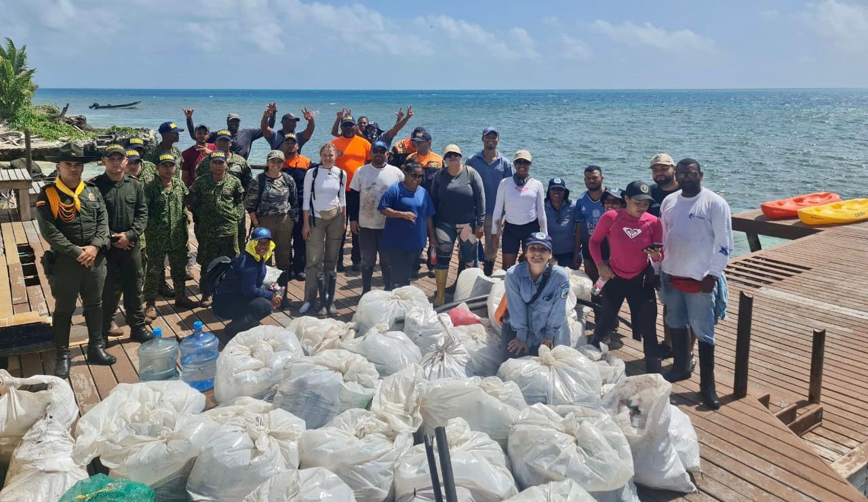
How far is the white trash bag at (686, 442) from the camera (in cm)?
342.0
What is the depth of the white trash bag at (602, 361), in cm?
419.9
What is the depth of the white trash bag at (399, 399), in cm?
332.8
